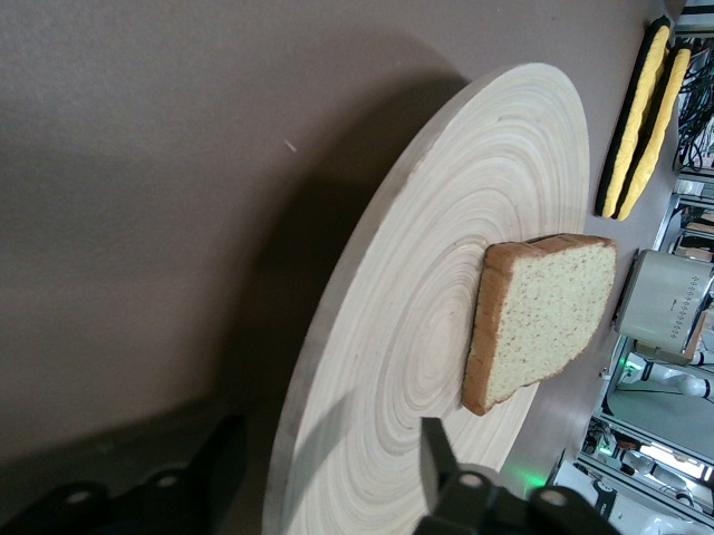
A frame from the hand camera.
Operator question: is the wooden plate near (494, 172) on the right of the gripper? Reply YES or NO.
YES
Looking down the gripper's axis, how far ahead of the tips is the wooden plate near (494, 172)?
~54 mm
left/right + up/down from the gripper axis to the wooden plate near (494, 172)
right by 75 mm, up by 106 mm
